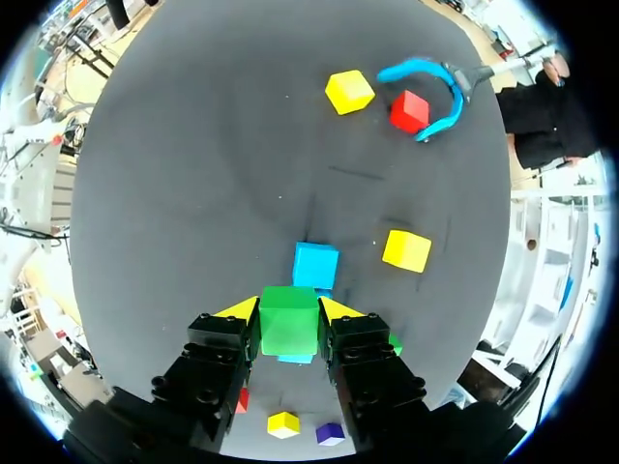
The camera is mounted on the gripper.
What's the depth to the spot at pixel 296,310 (cm)? A rough figure will do. -> ~9 centimeters
What distance is there between the spot at pixel 304,310 and the spot at pixel 430,279 (cm)? A rough figure will do. -> ~18 centimeters
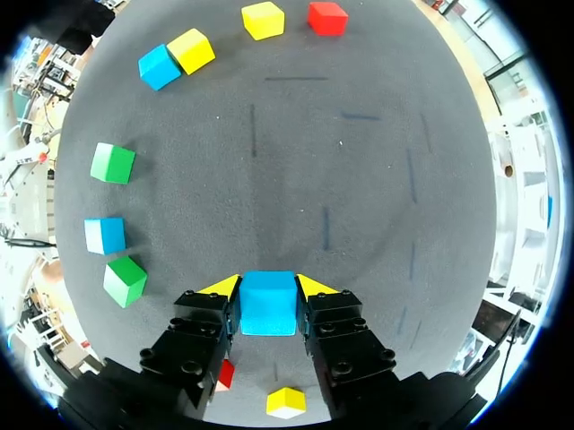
What's the depth to the spot at pixel 352,269 (cm)? A rough figure will do. -> ~13 centimeters
What distance is there between the blue cube at 267,305 and the spot at pixel 352,269 (cm)? A rough figure will do. -> ~8 centimeters
